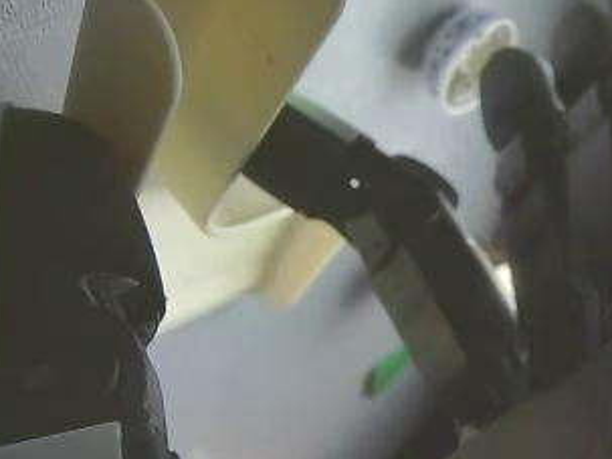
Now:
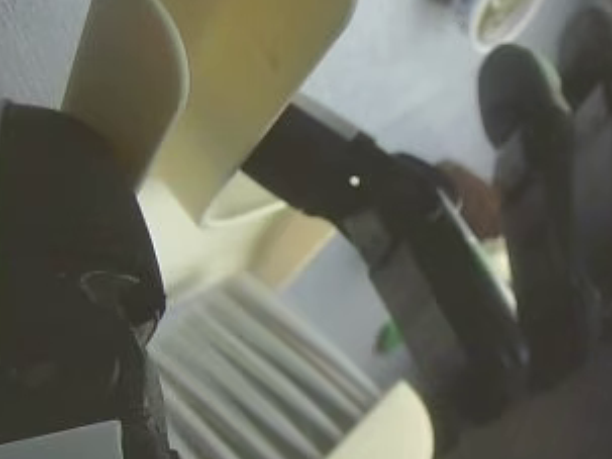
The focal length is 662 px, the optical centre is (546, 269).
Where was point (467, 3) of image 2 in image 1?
[436, 69]
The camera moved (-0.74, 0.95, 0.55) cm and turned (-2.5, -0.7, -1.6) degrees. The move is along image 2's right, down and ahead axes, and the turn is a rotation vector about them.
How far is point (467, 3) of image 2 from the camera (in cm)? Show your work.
Same point in image 1: (436, 69)
Lens distortion: small
With the camera's turn undone = (436, 69) rotated by (2.5, 0.7, 1.6) degrees = (449, 35)
Disparity in y = 35 - 3 = 32 px
Pixels from centre = 35 - 269 = -234 px
Depth = (focal length * move down - pixels from centre * move ahead) / disparity = (662 * 0.95 - (-234) * 0.55) / 32 = (628.9 - (-128.7)) / 32 = 757.6 / 32 = 23.7 cm
